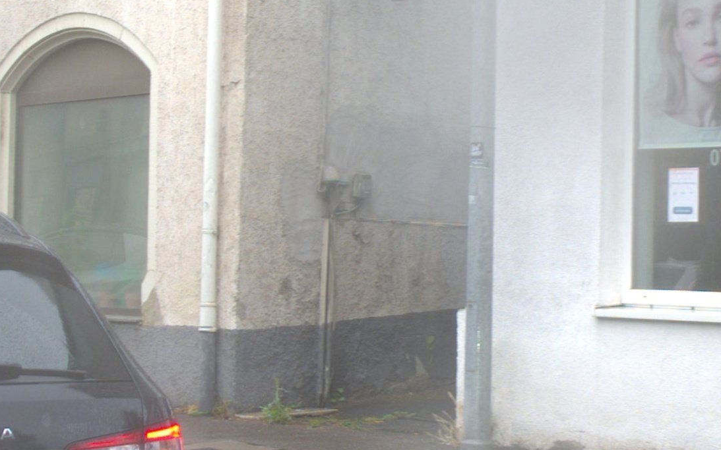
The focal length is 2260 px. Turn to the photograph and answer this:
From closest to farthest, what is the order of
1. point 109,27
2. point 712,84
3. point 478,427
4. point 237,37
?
point 712,84, point 478,427, point 237,37, point 109,27

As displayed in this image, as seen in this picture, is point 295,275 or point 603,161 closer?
point 603,161

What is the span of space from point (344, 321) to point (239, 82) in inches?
74.5

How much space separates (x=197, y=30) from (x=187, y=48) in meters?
0.21

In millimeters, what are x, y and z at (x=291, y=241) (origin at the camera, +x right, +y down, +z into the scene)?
(-477, 116, 15675)

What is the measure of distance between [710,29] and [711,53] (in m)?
0.15

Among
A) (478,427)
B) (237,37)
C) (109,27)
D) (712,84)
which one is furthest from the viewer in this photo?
(109,27)

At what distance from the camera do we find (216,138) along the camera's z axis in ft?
52.0

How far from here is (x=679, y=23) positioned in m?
12.9

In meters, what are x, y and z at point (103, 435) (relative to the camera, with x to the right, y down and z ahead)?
(-0.60, 0.49, 5.29)

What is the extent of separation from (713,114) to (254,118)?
395cm

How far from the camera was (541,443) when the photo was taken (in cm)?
1319

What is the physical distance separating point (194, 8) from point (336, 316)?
7.90ft

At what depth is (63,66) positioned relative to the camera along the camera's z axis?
58.6 feet

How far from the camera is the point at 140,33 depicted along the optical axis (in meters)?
16.7

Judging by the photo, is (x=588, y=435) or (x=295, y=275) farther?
(x=295, y=275)

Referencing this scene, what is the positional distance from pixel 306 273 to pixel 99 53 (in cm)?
277

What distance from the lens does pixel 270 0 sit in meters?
15.5

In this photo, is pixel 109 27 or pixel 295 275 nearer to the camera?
pixel 295 275

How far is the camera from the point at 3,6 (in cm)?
1830

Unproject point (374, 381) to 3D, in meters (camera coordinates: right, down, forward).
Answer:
(0.10, 1.13, 16.37)

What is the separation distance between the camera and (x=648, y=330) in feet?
41.5

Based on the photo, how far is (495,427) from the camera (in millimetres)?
13076
